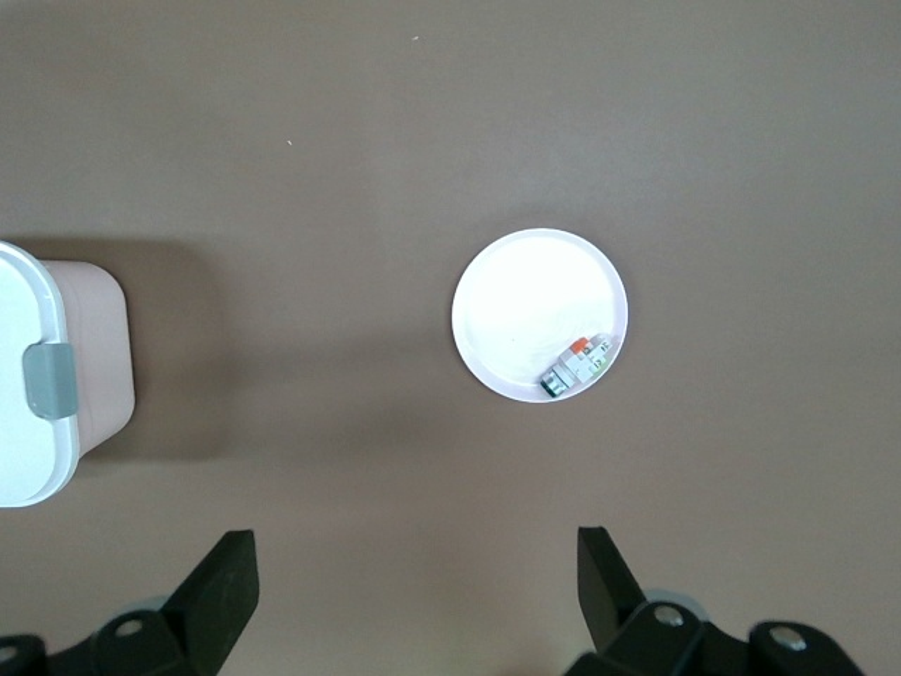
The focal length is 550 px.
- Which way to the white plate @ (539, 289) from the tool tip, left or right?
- Right
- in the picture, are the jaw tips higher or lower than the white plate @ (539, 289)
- Lower
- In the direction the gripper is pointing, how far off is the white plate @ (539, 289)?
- Approximately 427mm
